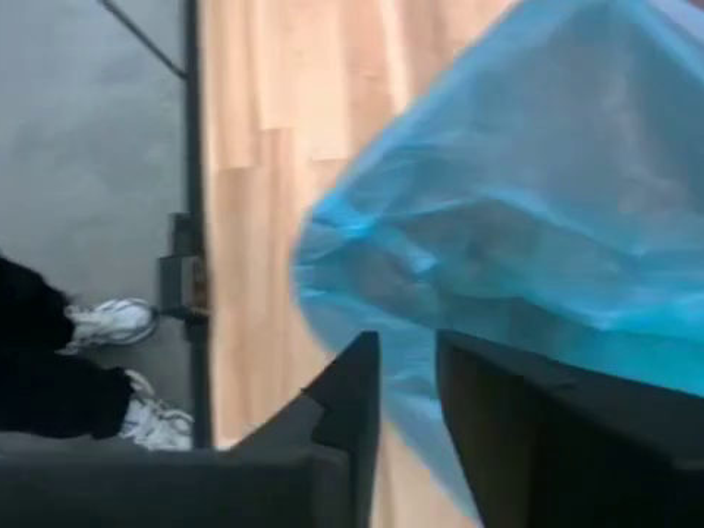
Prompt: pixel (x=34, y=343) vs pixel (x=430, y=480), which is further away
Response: Given pixel (x=34, y=343) and pixel (x=430, y=480), the farther one from the lens is pixel (x=34, y=343).

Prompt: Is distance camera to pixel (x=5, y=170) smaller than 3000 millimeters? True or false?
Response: true

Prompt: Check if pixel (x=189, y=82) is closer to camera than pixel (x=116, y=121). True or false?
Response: true

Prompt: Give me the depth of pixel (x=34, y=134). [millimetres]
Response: The camera is separated from pixel (x=34, y=134) by 1337 millimeters.

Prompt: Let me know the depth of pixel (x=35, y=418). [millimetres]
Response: From the lens, pixel (x=35, y=418) is about 818 millimeters away.

